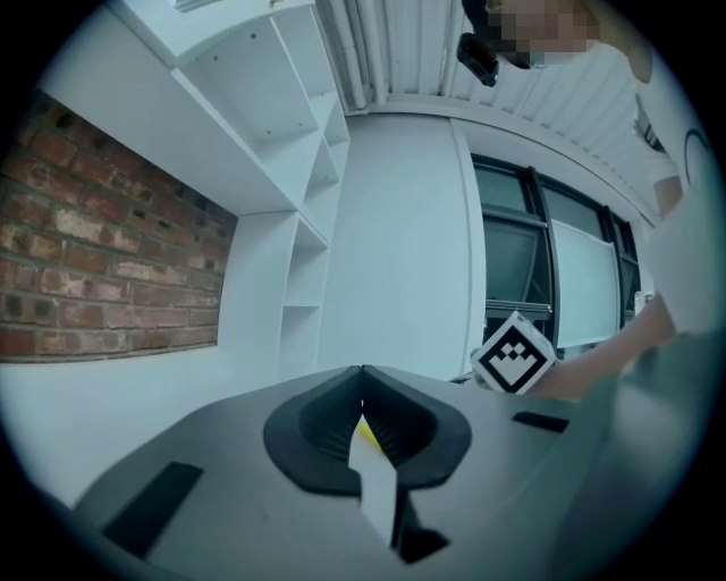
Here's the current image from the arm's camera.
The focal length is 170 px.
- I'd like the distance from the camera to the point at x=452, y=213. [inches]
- about 37.8 inches
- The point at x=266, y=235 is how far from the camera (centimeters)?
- about 42.8 centimeters
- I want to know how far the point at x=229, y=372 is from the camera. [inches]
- about 15.5 inches
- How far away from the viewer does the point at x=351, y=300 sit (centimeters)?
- about 94.1 centimeters
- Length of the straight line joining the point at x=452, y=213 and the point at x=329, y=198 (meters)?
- about 0.757 meters
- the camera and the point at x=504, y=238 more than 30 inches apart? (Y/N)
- Y
